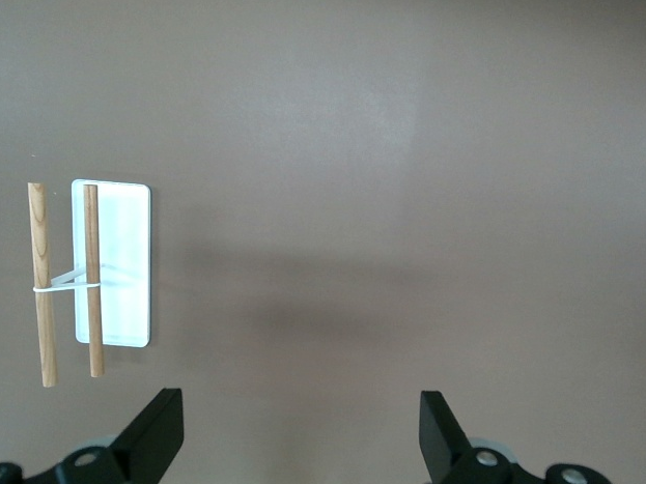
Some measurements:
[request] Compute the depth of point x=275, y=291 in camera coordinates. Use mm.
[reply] 585 mm
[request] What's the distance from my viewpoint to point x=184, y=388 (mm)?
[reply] 611 mm
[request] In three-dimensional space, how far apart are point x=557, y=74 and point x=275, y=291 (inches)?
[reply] 19.2 in
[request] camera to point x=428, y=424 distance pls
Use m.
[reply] 0.136 m
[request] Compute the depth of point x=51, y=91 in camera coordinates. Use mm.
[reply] 541 mm
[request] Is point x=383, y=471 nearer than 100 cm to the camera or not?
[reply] yep
